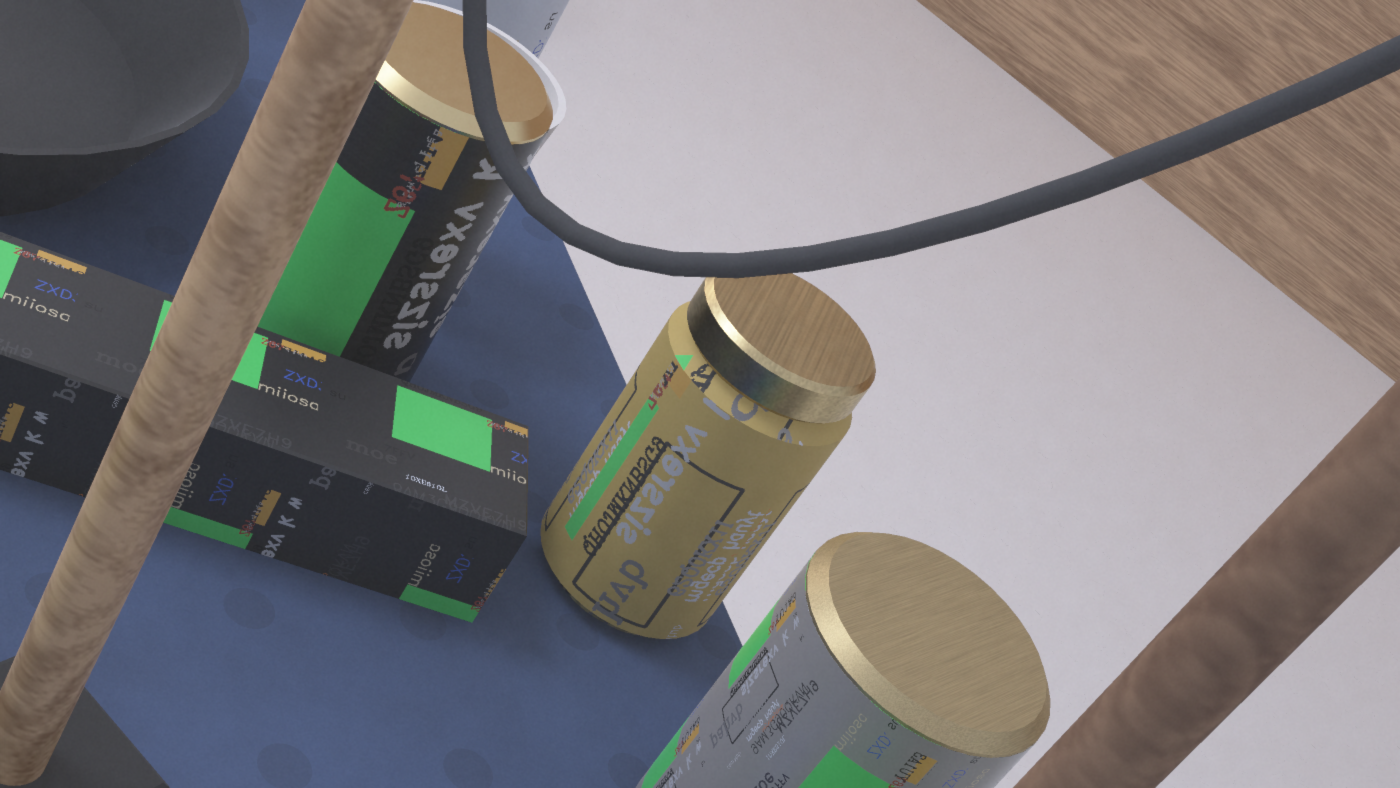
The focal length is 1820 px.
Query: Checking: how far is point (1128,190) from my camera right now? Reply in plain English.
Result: 3.026 m from the camera.
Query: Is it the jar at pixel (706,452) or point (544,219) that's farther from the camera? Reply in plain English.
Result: The jar at pixel (706,452), it's more distant.
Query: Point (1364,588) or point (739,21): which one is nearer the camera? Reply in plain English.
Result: Going with point (1364,588).
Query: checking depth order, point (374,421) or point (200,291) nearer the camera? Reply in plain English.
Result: The nearer one is point (200,291).
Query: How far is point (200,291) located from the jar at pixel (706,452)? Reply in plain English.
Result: I get 0.221 m.
